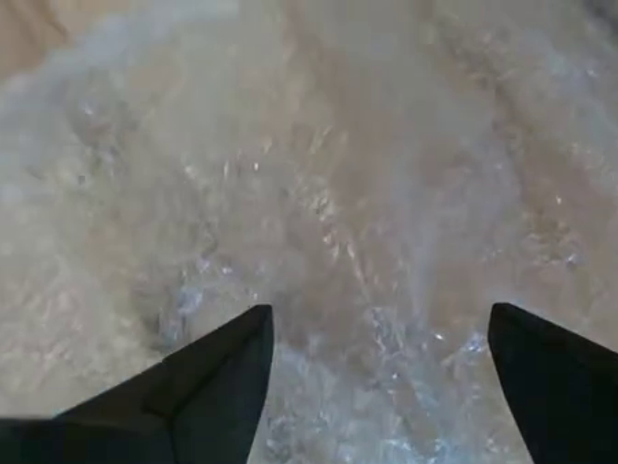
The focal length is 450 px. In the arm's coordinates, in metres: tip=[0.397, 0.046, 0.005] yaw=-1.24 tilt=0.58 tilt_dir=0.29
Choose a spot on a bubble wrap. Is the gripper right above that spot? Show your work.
Bubble wrap: at (378, 165)
Going straight down, the gripper lands at: (381, 328)
Error right in the image ≈ 0.000 m
Error up in the image ≈ 0.053 m
Image right, in the arm's axes = (cos(yaw), sin(yaw)) = (cos(-1.24), sin(-1.24)) = (0.325, -0.946)
Image up, in the arm's axes = (-sin(yaw), cos(yaw)) = (0.946, 0.325)
Move = error right × image right + error up × image up = 0.000 × (0.325, -0.946) + 0.053 × (0.946, 0.325) = (0.050, 0.017) m
Goal = tip + move = (0.397, 0.046) + (0.050, 0.017) = (0.447, 0.063) m
Length of the move = √(0.050² + 0.017²) = 0.053 m
Lined up (within 0.02 m)? 0.053 ≥ 0.02, so no
